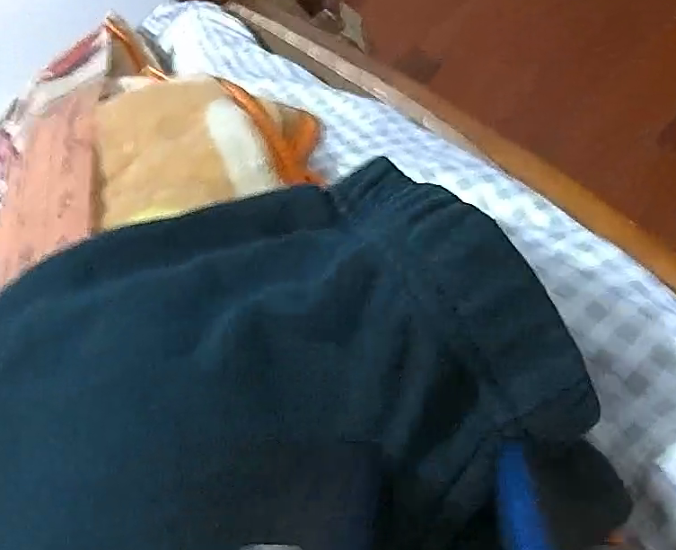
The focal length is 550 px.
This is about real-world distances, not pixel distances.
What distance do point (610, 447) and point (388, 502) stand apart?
0.280 feet

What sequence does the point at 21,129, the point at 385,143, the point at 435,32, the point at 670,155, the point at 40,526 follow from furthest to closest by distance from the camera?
the point at 435,32, the point at 670,155, the point at 21,129, the point at 385,143, the point at 40,526

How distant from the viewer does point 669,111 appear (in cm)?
65.8

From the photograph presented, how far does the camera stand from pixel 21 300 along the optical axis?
18.6 centimetres

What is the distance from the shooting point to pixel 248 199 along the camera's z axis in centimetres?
18.4

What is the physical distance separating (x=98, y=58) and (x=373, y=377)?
51.5cm

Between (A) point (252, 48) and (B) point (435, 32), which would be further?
(B) point (435, 32)

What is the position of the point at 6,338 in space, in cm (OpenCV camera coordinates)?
(-12.2, 2.0, 17.5)

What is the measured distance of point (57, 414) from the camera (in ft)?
0.48

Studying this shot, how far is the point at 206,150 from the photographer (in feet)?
0.88

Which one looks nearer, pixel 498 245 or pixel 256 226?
pixel 498 245

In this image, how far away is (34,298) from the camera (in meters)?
0.18

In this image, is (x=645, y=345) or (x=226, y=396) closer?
(x=226, y=396)

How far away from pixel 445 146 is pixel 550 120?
56.8 centimetres

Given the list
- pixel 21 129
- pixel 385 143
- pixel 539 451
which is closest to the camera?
pixel 539 451

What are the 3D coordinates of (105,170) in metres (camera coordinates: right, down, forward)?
(-0.129, -0.058, 0.283)

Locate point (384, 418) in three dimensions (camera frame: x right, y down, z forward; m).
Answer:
(0.010, 0.031, 0.116)

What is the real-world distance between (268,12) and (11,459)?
0.69m

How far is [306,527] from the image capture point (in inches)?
3.23

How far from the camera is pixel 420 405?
11.4 centimetres

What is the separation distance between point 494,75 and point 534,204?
756 mm

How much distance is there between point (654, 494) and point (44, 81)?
0.65m

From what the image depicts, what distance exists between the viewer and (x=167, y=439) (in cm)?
12.8
